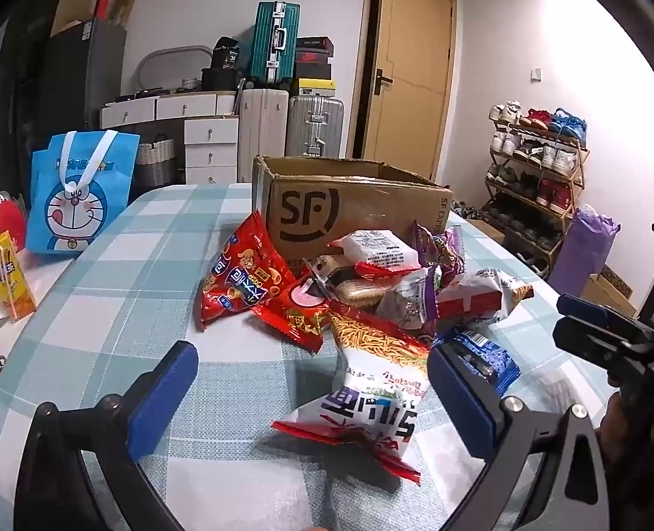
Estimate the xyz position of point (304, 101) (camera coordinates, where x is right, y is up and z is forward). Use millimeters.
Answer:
(-169, 1344, 1957)

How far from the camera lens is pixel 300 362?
23.6 centimetres

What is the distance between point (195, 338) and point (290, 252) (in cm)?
14.2

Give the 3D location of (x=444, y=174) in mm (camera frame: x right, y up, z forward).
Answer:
(1463, 1115, 3057)

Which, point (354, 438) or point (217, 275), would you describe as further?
point (217, 275)

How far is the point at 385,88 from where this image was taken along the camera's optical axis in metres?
2.343

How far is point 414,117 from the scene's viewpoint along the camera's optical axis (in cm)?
259.4

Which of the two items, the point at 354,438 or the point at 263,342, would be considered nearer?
the point at 354,438

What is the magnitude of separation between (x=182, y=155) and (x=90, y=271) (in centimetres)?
227.4

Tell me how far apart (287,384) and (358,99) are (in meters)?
2.869

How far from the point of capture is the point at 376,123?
2.526 meters

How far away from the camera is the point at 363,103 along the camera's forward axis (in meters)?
2.448

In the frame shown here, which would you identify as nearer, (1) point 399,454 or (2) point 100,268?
(1) point 399,454

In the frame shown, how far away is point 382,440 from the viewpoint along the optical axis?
0.456 ft

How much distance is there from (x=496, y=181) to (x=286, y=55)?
2080 mm

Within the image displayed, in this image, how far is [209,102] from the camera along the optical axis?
1787mm

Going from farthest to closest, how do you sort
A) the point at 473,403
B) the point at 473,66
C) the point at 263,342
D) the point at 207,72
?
the point at 473,66 → the point at 207,72 → the point at 263,342 → the point at 473,403

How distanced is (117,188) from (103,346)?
520 millimetres

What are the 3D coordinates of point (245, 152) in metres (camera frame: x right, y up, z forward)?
(-0.659, 0.935, 2.061)

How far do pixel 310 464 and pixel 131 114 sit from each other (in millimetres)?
2552

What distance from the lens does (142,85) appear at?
63.08 inches

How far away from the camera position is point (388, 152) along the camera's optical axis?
2.742 metres

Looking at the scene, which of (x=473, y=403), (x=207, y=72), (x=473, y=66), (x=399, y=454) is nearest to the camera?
(x=473, y=403)
